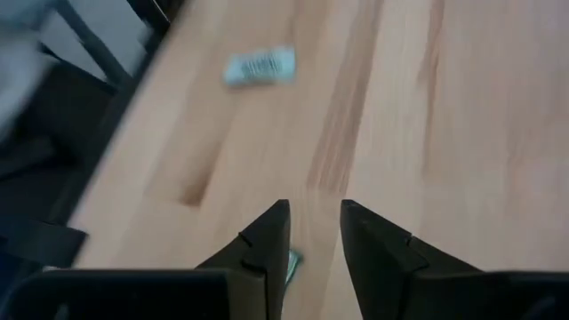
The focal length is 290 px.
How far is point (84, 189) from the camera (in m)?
0.221
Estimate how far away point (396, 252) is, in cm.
6.6
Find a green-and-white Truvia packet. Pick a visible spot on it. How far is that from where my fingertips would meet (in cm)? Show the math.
Where the fingertips would meet: at (313, 211), depth ≈ 10.9 cm
Green-and-white Truvia packet: at (268, 66), depth ≈ 23.9 cm
Ahead = object depth - fingertip depth = 23.9 - 10.9 = 13.0 cm
Right of the fingertips ≈ -2.5 cm
Down from the fingertips ≈ -9.8 cm
Distance = √(ahead² + right² + down²) = √(13.0² + (-2.5)² + (-9.8)²) = 16.5 cm
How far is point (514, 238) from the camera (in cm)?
16.8
